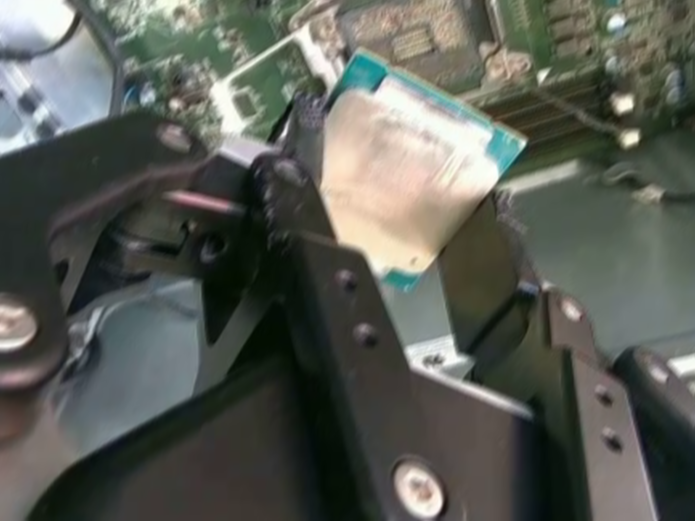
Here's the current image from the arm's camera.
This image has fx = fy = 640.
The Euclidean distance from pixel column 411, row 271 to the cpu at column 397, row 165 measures 32 millimetres.
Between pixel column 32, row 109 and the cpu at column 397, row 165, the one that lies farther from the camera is pixel column 32, row 109.
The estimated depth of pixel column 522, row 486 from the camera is 80 millimetres.
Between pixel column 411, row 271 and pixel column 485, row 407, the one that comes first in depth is pixel column 485, row 407.
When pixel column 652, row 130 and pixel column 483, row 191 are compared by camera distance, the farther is pixel column 652, row 130.
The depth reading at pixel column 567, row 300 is 122 millimetres.
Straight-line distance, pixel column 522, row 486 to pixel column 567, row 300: 51 millimetres.
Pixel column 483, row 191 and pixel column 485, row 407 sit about 70 millimetres from each other.
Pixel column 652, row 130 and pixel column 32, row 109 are 329 millimetres apart.
